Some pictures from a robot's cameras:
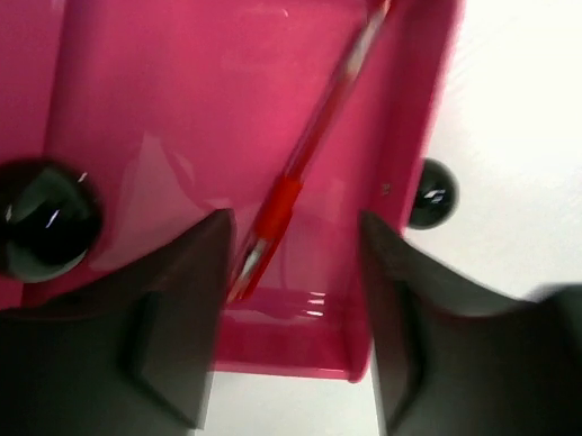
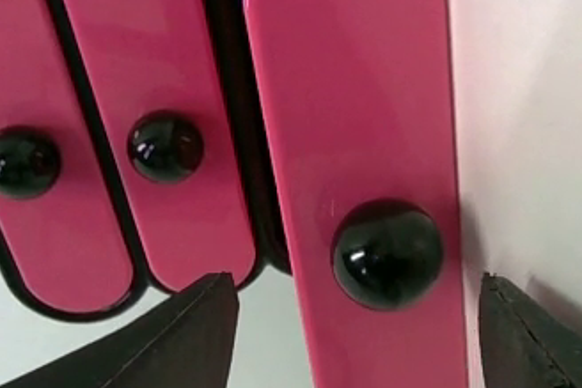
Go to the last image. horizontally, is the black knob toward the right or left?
right
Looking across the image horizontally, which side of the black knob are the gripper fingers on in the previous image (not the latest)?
right
